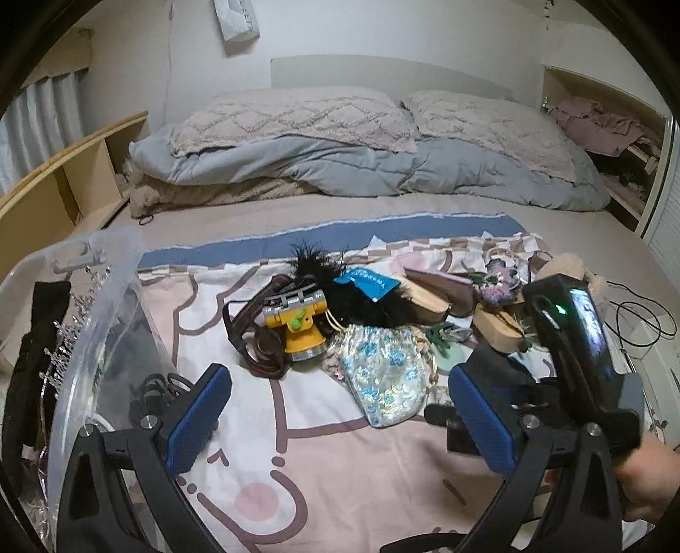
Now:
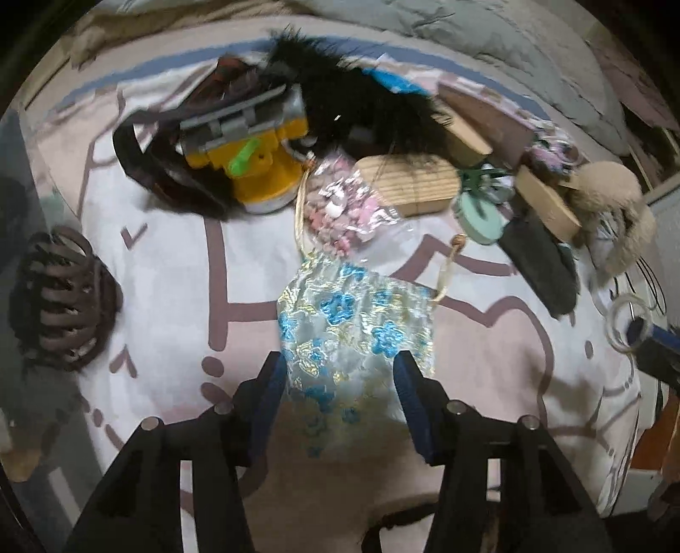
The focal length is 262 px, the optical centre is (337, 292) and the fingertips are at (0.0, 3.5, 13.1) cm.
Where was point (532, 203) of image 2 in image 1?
[483, 332]
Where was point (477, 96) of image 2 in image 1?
[431, 270]
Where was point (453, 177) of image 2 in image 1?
[422, 335]
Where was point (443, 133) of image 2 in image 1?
[411, 307]
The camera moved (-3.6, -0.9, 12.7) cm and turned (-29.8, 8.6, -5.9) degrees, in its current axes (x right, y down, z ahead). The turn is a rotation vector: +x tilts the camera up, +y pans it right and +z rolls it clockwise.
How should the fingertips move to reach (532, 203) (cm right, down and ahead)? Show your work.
Match in image 1: (483, 332)
Lens distortion: too large to triangulate
Estimated depth ~ 17.7 cm
Right of the camera ~ 17.5 cm
Down from the camera ~ -8.0 cm
From the fingertips = (right, down, depth) - fingertips = (17.5, -8.0, 17.7) - (0.0, 3.5, 13.1) = (17.5, -11.5, 4.6) cm
If I closed now, would that point be between the fingertips? no
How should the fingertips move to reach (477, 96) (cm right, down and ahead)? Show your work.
Match in image 1: (431, 270)
Lens distortion: too large to triangulate
Estimated depth ~ 14.9 cm
Right of the camera ~ 11.7 cm
Down from the camera ~ -16.4 cm
From the fingertips = (right, down, depth) - fingertips = (11.7, -16.4, 14.9) - (0.0, 3.5, 13.1) = (11.7, -19.9, 1.8) cm
If I closed now, would that point be between the fingertips? no
